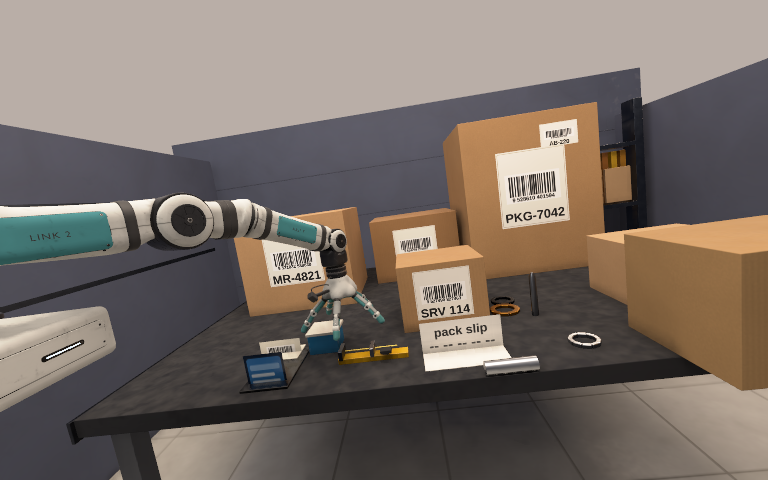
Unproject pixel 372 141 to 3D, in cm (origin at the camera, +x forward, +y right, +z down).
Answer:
(278.6, -9.9, -84.8)

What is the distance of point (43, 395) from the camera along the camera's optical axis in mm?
1368

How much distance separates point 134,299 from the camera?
73.86 inches

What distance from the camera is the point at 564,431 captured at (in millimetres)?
1477

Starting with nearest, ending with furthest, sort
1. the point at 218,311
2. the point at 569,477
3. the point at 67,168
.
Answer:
1. the point at 569,477
2. the point at 67,168
3. the point at 218,311

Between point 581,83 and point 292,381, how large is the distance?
3.054 meters

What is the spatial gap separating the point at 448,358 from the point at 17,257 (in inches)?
32.67

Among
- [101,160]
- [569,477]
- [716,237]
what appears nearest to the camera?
[716,237]

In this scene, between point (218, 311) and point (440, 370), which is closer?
point (440, 370)

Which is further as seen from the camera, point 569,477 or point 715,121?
point 715,121

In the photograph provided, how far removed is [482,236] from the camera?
149.6 centimetres

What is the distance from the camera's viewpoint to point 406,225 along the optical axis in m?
1.678

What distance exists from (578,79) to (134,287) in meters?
3.509

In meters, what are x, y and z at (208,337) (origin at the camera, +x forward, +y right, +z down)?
(1.293, -0.702, 0.390)

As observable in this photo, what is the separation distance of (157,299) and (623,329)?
2.389 metres

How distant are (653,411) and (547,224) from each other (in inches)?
40.11

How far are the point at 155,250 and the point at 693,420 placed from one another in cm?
300.6

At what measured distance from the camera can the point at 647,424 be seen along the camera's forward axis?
144.8 cm

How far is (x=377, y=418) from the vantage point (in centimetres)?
175.1

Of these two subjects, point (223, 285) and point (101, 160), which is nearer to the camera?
point (101, 160)

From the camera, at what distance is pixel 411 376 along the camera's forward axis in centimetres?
80.4

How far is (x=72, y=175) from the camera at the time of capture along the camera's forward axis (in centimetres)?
161.8

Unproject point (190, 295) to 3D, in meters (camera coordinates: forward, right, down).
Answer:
(2.349, -1.405, 0.403)
